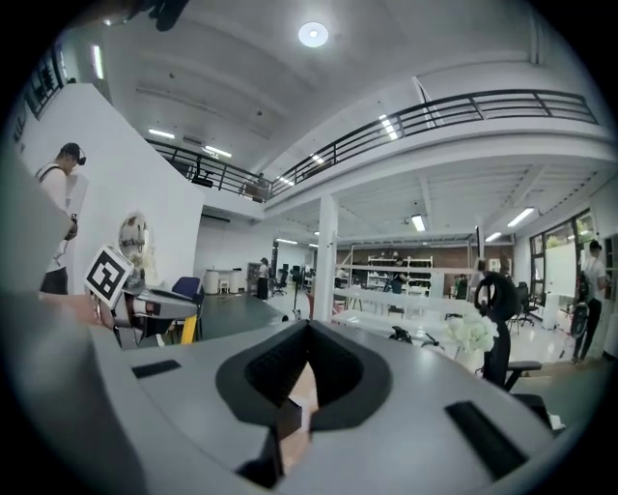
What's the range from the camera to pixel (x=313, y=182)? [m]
roughly 2.62 m

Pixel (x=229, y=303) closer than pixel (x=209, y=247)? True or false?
true

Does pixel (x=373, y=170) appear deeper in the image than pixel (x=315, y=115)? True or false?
false

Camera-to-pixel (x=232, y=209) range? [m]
roughly 3.56 m

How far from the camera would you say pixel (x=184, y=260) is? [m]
roughly 1.69 m

